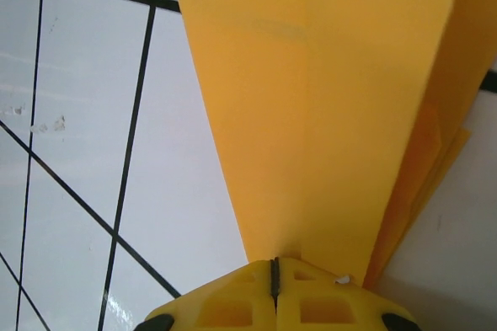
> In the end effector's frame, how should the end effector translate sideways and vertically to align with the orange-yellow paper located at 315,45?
9 mm to the right / 61 mm up
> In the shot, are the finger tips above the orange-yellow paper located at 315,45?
No
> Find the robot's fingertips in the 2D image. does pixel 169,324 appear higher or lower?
Lower
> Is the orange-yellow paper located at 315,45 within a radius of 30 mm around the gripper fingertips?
No
